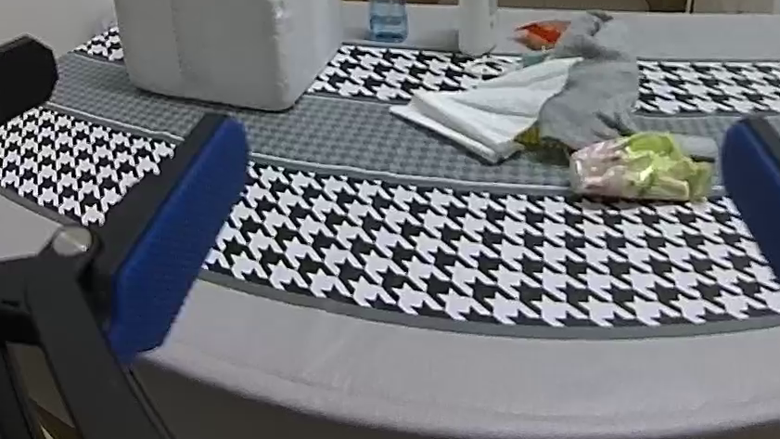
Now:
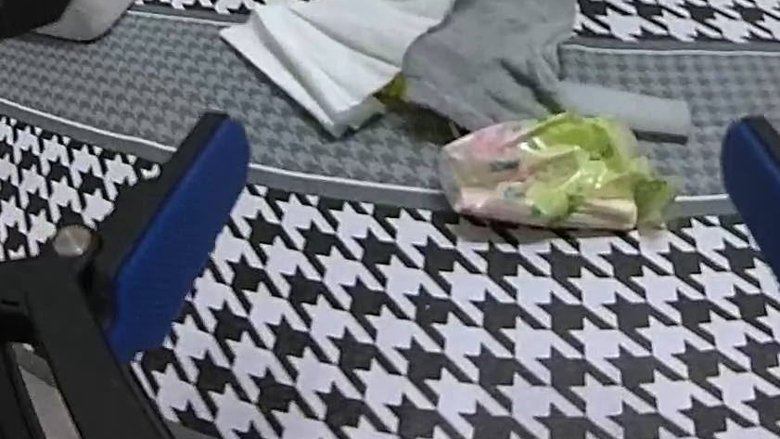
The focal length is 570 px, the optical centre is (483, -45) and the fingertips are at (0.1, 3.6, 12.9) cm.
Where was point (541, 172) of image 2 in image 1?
[631, 165]
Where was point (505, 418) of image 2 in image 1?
[628, 289]
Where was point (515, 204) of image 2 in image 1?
[619, 178]
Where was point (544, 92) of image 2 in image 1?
[626, 130]
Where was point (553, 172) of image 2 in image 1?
[637, 165]
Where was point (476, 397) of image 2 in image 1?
[609, 281]
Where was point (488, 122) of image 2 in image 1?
[596, 142]
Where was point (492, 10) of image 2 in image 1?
[589, 86]
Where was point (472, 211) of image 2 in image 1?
[592, 189]
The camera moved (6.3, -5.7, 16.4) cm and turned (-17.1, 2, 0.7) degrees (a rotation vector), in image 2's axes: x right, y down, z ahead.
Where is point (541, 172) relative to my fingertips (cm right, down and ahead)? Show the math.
Same point in image 1: (631, 165)
Lens distortion: large, but it mostly cancels out here
With the camera's turn undone = (631, 165) rotated by (17.1, -2, -0.7) degrees = (603, -16)
Shift in y = -16 - 172 = -188 px
Pixels from centre = -16 - (-45) = 29 px
Depth = (focal length * move down - pixels from centre * move ahead) / shift = (570 * (-5.7) - 29 * 16.4) / (-188) = (-3249 - 475.6) / (-188) = -3724.6 / (-188) = 19.8 cm
Right of the camera ≈ 2.1 cm
Down from the camera ≈ 8.0 cm
From the fingertips = (right, down, depth) - fingertips = (2.1, 8.0, 19.8) - (0.1, 3.6, 12.9) = (2.0, 4.4, 6.9) cm
Would the fingertips close on that exact spot? no
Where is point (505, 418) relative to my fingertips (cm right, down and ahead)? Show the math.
Same point in image 1: (628, 289)
Lens distortion: too large to triangulate
Depth by eye ≈ 14.0 cm
Right of the camera ≈ 0.7 cm
Down from the camera ≈ 15.1 cm
From the fingertips = (right, down, depth) - fingertips = (0.7, 15.1, 14.0) - (0.1, 3.6, 12.9) = (0.6, 11.5, 1.1) cm
Would the fingertips close on that exact spot? no
